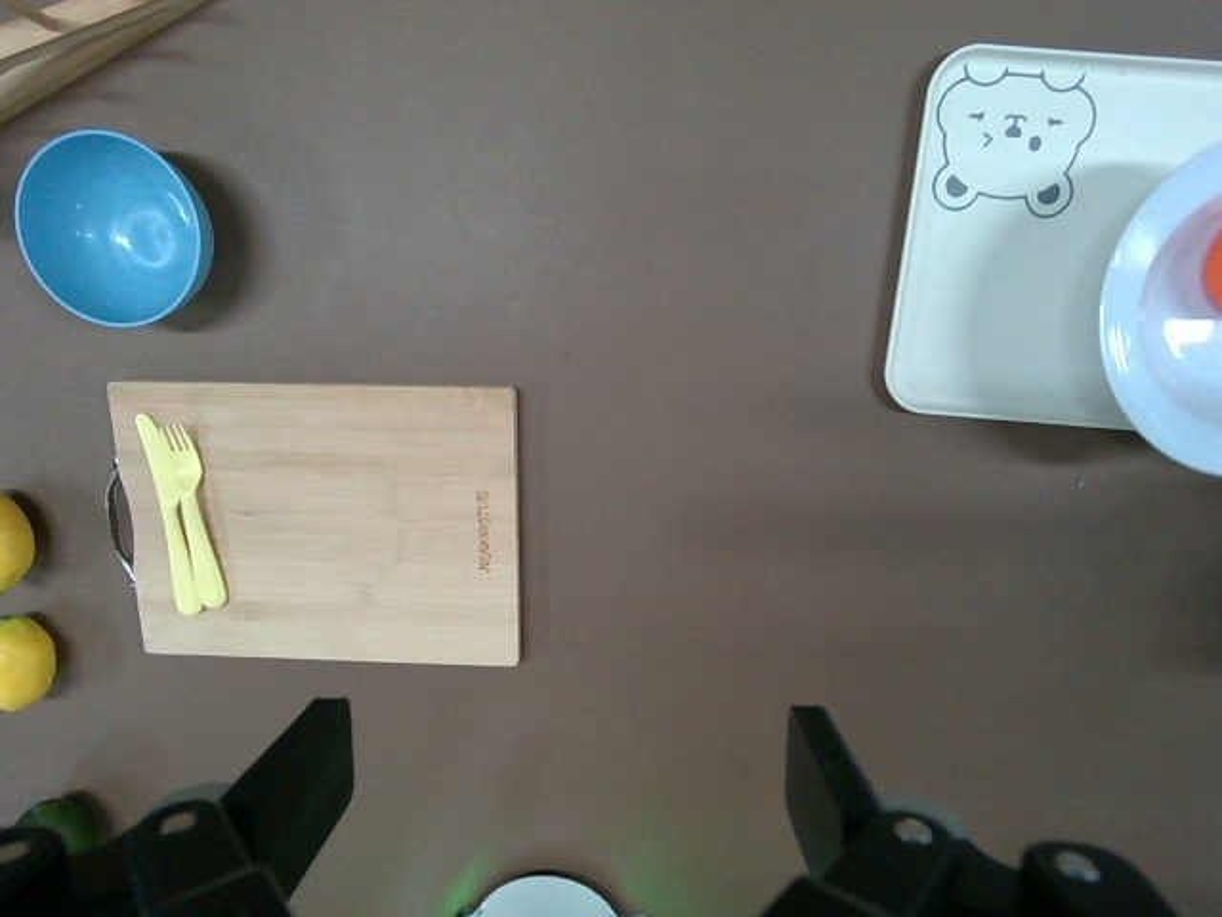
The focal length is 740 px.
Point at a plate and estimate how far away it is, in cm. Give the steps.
Pixel: (1159, 325)
Edge pixels: (1160, 184), (1160, 451)
Span in pixels = 451 − 184 = 267 px
True span ≈ 18.7 cm
Distance from the camera = focal length × true span / span in pixels = 740 × 18.7 / 267 = 51.8 cm
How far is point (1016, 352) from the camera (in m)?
0.576
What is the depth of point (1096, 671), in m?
0.633
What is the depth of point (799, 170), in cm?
55.4
